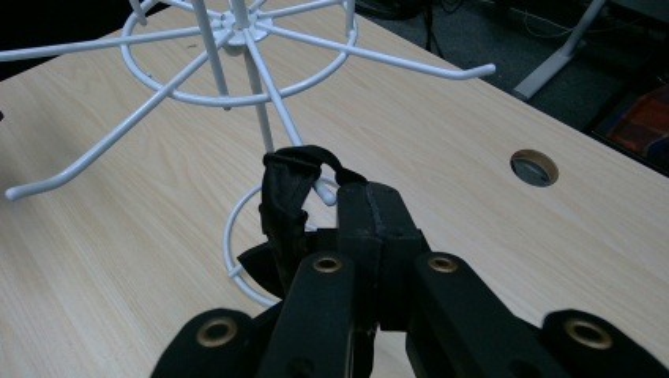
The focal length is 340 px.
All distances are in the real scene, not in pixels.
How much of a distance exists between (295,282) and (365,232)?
2.4cm

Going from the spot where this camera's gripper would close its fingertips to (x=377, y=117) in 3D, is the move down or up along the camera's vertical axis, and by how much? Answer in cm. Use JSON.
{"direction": "up", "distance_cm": 9.3}

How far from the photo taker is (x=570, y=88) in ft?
4.700

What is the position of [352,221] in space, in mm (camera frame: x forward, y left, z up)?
(89, -5, -8)

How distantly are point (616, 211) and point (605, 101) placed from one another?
1395 mm

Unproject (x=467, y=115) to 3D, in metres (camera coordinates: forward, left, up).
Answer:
(0.404, -0.160, 0.088)

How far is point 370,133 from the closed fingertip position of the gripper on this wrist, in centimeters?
28.7

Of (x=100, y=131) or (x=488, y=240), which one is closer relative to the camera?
(x=488, y=240)

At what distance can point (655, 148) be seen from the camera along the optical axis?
89.8 cm

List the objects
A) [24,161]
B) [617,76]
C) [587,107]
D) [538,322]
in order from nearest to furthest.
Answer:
1. [538,322]
2. [24,161]
3. [587,107]
4. [617,76]

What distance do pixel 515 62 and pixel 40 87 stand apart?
1.684 metres

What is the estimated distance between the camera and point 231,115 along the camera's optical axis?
1.306 feet

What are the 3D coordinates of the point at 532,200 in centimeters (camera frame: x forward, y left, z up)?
(34.3, -20.1, -1.1)

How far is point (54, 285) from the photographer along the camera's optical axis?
292mm

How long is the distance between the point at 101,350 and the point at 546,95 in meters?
1.654

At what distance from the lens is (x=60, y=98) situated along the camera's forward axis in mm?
414

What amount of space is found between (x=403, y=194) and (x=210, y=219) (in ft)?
0.623

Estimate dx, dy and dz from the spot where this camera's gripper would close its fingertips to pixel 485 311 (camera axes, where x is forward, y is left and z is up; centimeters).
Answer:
(-5.3, -1.7, -1.3)

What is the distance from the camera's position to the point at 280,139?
38.1 cm

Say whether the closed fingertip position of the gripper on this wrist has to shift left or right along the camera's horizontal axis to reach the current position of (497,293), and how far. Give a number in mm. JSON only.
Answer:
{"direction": "right", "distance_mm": 133}

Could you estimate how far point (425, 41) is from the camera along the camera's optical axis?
5.227 ft

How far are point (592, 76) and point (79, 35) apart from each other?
1813 mm

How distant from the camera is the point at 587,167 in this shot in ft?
1.203

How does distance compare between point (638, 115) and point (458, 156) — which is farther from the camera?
point (638, 115)

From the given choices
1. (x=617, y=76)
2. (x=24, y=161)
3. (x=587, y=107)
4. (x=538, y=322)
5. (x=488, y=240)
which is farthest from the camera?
(x=617, y=76)

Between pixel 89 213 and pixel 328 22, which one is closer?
pixel 89 213

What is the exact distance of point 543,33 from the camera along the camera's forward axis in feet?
5.383
